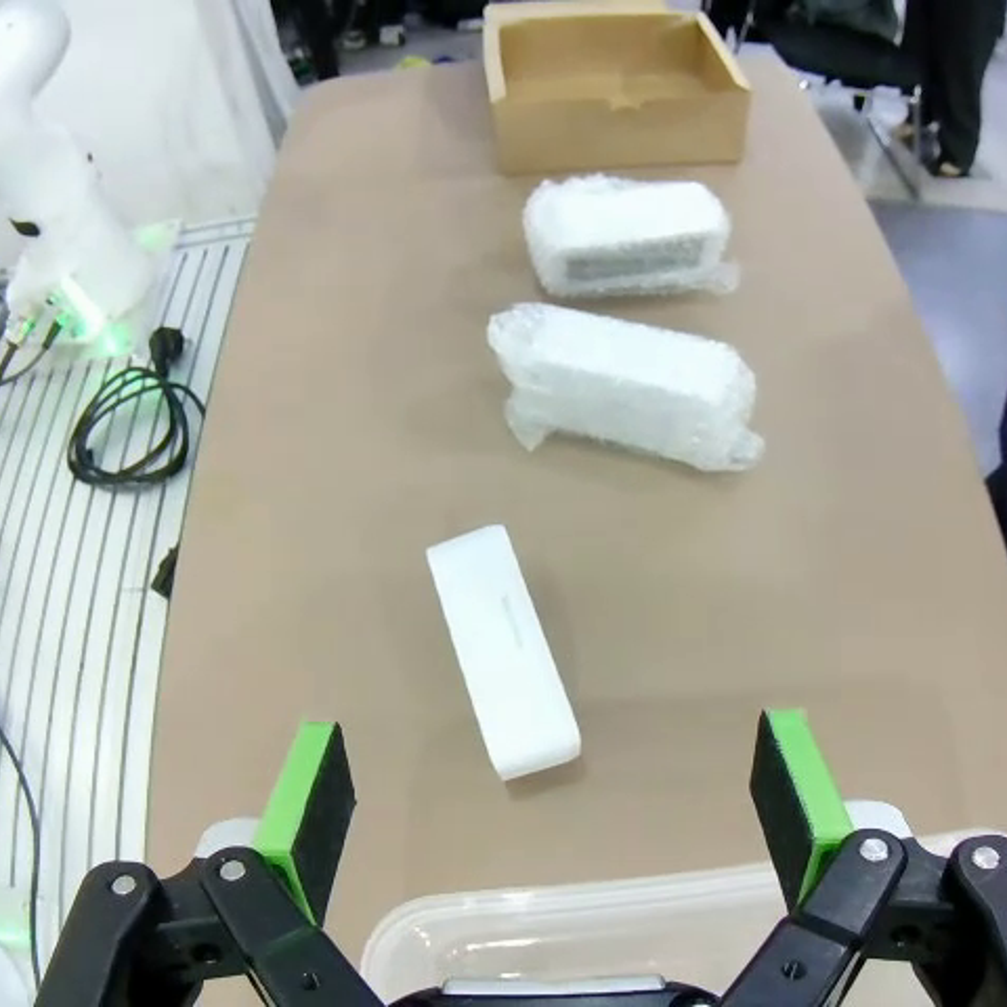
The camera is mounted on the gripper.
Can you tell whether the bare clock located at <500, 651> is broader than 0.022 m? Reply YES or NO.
YES
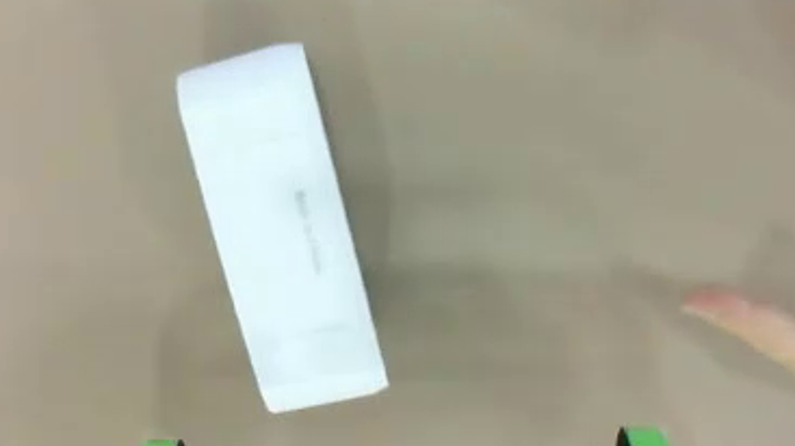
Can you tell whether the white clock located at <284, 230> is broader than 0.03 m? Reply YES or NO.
YES
